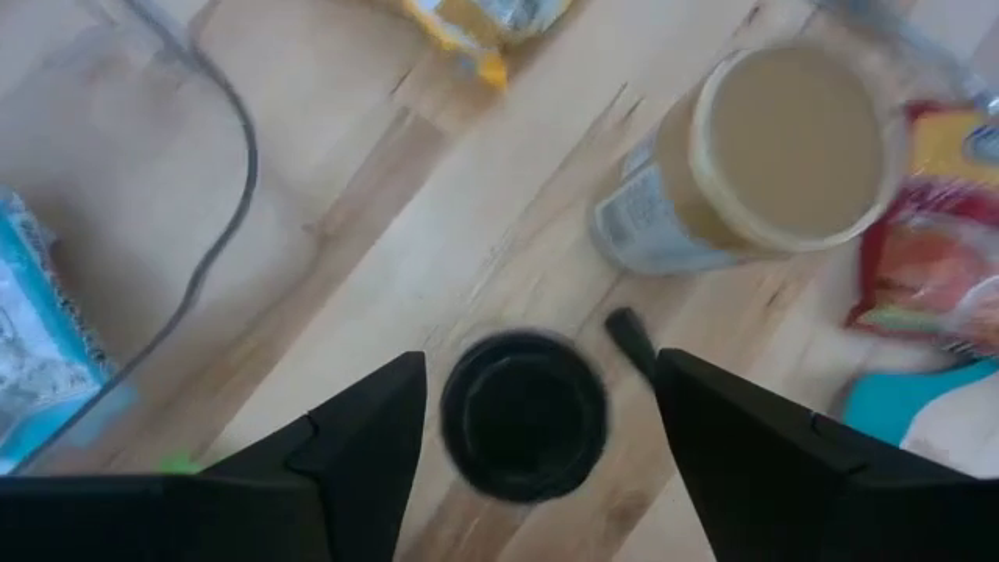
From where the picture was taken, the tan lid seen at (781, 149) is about 132 mm away.
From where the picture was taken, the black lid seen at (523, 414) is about 127 mm away.
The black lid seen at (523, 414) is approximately 43 mm in width.
